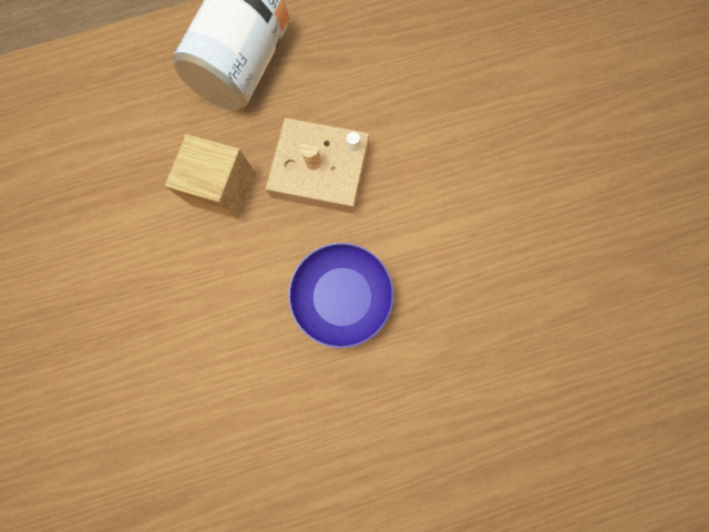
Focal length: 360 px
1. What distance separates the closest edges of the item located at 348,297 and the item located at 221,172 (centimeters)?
8.5 cm.
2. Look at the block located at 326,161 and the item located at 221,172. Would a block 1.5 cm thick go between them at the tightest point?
Yep.
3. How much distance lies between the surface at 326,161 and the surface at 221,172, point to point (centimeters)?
9.8 cm.
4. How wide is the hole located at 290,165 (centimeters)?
1.3 cm.
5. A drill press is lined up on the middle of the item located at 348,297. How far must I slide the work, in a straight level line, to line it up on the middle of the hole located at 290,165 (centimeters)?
13.6 cm.
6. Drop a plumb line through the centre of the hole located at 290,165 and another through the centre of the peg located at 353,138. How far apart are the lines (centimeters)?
6.4 cm.
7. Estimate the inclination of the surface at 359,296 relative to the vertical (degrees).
90 degrees.
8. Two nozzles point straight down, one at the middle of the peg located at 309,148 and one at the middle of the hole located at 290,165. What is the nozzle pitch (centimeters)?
2.3 cm.
